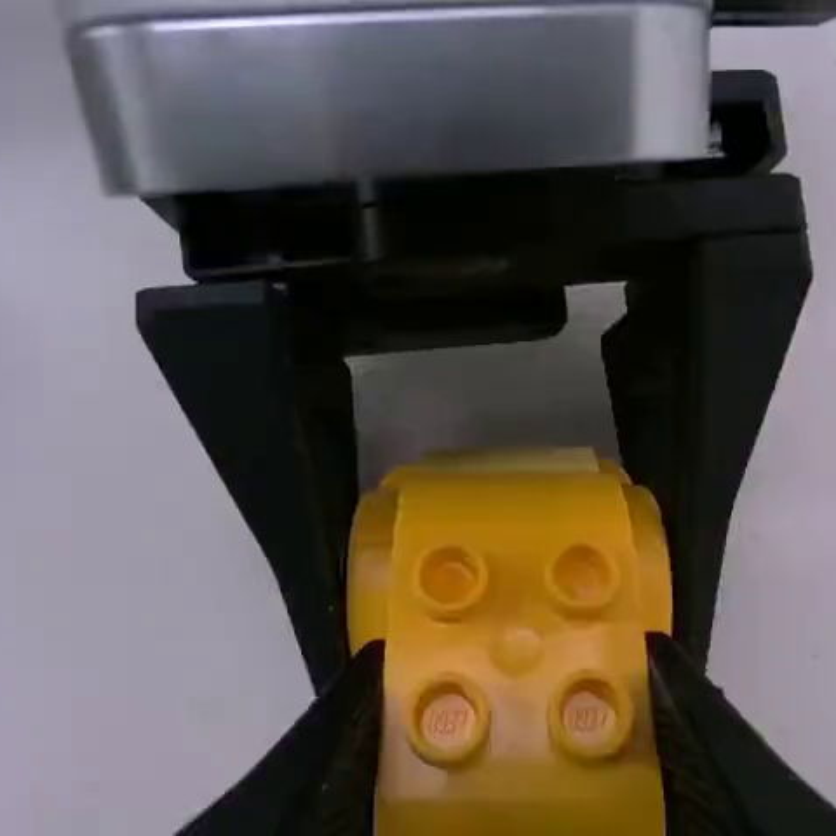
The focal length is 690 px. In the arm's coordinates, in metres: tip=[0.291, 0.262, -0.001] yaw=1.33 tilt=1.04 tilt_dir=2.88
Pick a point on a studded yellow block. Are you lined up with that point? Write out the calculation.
Studded yellow block: at (507, 573)
Spot straight below the gripper: (524, 676)
Error right in the picture ≈ -0.002 m
Error up in the picture ≈ 0.010 m
Picture right, in the arm's axes = (cos(yaw), sin(yaw)) = (cos(1.33), sin(1.33)) = (0.238, 0.971)
Picture up, in the arm's axes = (-sin(yaw), cos(yaw)) = (-0.971, 0.238)
Move = error right × picture right + error up × picture up = -0.002 × (0.238, 0.971) + 0.010 × (-0.971, 0.238) = (-0.010, 0.000) m
Target = tip + move = (0.291, 0.262) + (-0.010, 0.000) = (0.281, 0.262) m
Distance to move = √((-0.010)² + 0.000²) = 0.010 m
Lined up (within 0.02 m)? 0.010 < 0.02, so yes
